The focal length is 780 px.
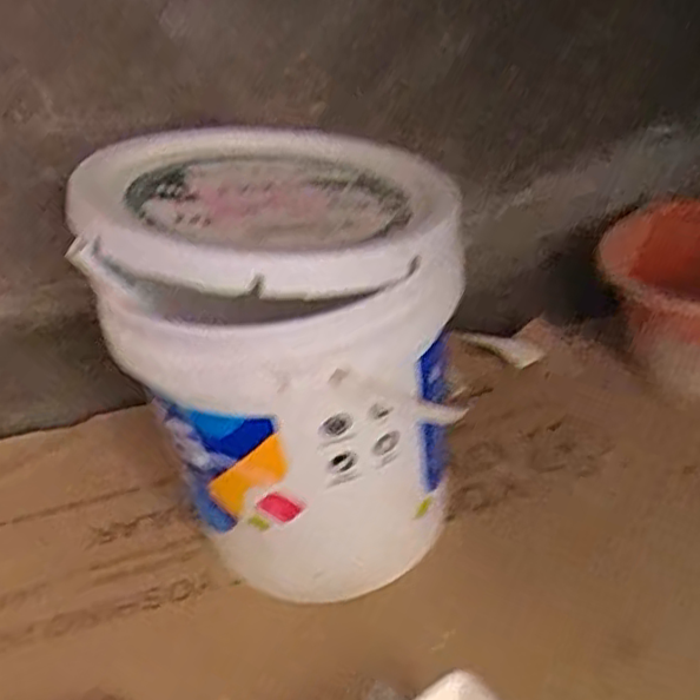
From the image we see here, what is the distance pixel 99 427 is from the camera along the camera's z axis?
1016 mm

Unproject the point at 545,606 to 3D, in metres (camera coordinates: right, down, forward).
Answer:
(0.186, 0.244, 0.743)

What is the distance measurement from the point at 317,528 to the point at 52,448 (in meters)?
0.42

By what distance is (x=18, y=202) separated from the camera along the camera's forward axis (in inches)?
34.88

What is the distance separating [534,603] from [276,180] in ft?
1.54

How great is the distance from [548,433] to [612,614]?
0.21 m

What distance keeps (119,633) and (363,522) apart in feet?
0.86

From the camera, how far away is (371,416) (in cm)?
60.7

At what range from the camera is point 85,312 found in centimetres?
95.7

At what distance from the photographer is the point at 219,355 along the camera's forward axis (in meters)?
0.56

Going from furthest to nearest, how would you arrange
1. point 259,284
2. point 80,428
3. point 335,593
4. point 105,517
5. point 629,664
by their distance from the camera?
point 80,428, point 105,517, point 335,593, point 629,664, point 259,284

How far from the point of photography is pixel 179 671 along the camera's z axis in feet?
2.43

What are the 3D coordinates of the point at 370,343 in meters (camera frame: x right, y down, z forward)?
(0.015, -0.005, 0.573)

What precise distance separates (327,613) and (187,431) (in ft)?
0.77

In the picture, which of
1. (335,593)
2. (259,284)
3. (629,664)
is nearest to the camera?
(259,284)

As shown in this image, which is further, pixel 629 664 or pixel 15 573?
pixel 15 573

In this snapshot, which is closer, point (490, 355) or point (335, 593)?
point (335, 593)

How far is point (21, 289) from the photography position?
0.93 metres

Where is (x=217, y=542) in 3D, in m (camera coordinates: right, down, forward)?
(-0.137, 0.199, 0.813)

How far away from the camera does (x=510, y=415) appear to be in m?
0.89

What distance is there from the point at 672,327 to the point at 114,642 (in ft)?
2.23

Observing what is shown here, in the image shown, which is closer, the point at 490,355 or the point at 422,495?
the point at 422,495

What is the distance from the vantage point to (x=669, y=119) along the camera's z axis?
902 mm
